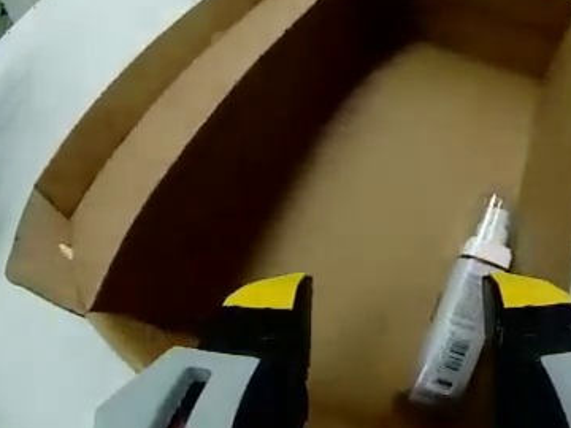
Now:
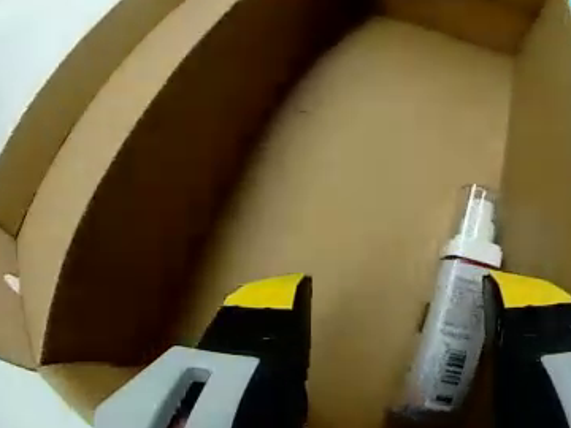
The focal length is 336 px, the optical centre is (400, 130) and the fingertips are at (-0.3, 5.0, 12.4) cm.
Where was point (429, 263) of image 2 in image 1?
[446, 260]
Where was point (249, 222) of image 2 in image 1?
[291, 221]
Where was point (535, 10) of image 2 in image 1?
[558, 35]
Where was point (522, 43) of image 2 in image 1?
[547, 66]
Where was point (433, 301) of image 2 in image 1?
[445, 294]
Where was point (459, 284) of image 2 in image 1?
[470, 280]
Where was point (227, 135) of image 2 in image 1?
[277, 143]
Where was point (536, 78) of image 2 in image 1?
[554, 99]
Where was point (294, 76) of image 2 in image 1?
[339, 94]
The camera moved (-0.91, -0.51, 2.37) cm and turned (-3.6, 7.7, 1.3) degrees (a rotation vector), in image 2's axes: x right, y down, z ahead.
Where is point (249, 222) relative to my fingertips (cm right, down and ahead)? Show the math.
Same point in image 1: (291, 221)
Lens distortion: too large to triangulate
Depth by eye ~ 16.0 cm
Right of the camera ~ -8.0 cm
Down from the camera ~ 4.9 cm
From the fingertips = (right, down, depth) - fingertips = (-8.0, 4.9, 16.0) - (-0.3, 5.0, 12.4) = (-7.7, -0.1, 3.6) cm
Between the fingers? no
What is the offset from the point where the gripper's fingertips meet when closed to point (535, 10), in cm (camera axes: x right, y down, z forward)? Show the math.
Same point in image 1: (558, 35)
Lens distortion: too large to triangulate
Depth by eye ~ 22.0 cm
Right of the camera ~ 9.9 cm
Down from the camera ~ -8.8 cm
From the fingertips = (right, down, depth) - fingertips = (9.9, -8.8, 22.0) - (-0.3, 5.0, 12.4) = (10.2, -13.8, 9.6) cm
Between the fingers? no
